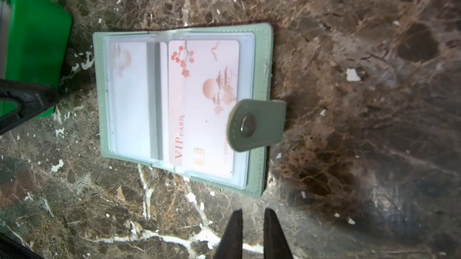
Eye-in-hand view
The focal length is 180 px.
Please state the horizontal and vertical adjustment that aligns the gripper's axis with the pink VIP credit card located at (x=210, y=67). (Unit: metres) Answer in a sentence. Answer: The sideways and vertical offset from the gripper's axis to the pink VIP credit card located at (x=210, y=67) is 0.025 metres to the left and 0.059 metres up.
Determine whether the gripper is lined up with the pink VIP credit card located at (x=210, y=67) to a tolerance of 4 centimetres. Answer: no
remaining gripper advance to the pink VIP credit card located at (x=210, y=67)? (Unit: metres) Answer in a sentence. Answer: To be level with the pink VIP credit card located at (x=210, y=67), the gripper must still advance 0.062 metres.
